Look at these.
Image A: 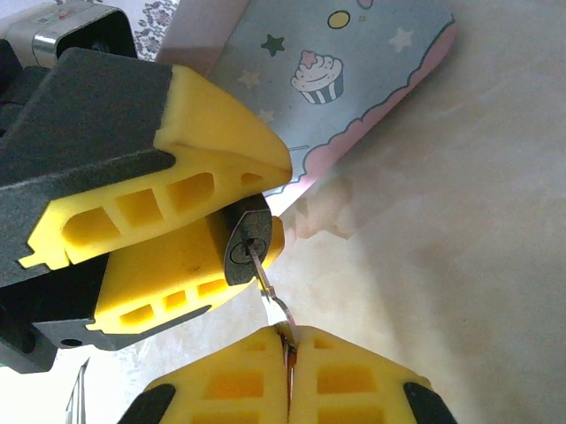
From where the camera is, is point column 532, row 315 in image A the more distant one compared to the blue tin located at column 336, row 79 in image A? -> nope
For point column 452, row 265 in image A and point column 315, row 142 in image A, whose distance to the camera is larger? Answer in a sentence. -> Of the pair point column 452, row 265 in image A and point column 315, row 142 in image A, the one farther out is point column 315, row 142 in image A.
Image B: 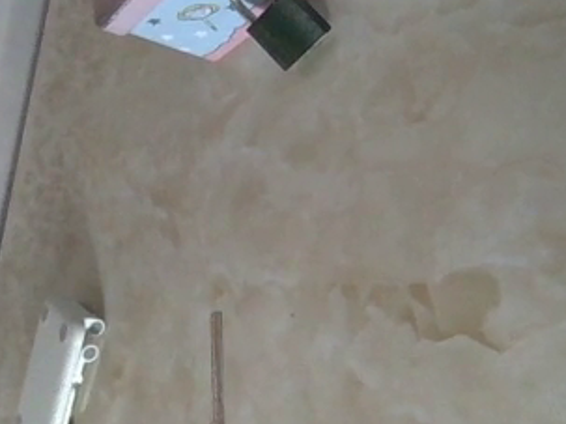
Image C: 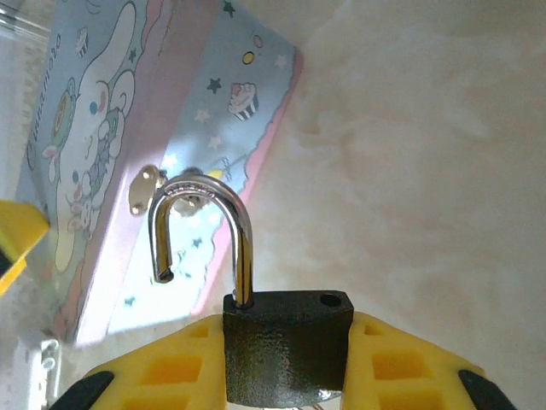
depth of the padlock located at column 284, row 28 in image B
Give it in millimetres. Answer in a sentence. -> The camera depth at the padlock located at column 284, row 28 in image B is 344 mm.
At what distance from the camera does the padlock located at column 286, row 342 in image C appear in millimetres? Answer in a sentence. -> Relative to the camera, the padlock located at column 286, row 342 in image C sits at a depth of 80 mm.
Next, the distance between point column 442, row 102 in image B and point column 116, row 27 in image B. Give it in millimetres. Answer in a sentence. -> The distance of point column 442, row 102 in image B from point column 116, row 27 in image B is about 181 mm.
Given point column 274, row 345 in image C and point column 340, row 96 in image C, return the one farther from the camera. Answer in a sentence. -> In terms of distance to the camera, between point column 274, row 345 in image C and point column 340, row 96 in image C the larger belongs to point column 340, row 96 in image C.
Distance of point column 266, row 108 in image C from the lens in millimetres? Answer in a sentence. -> In camera coordinates, point column 266, row 108 in image C has a depth of 167 mm.
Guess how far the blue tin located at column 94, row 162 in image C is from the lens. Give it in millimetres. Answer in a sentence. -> The estimated depth of the blue tin located at column 94, row 162 in image C from the camera is 145 mm.
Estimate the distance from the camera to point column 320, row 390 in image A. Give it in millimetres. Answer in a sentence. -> The distance from the camera to point column 320, row 390 in image A comes out to 73 mm.
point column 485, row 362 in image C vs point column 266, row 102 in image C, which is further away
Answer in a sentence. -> Of point column 485, row 362 in image C and point column 266, row 102 in image C, the camera is farther from point column 266, row 102 in image C.
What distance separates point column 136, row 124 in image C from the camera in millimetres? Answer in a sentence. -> The camera depth at point column 136, row 124 in image C is 125 mm.
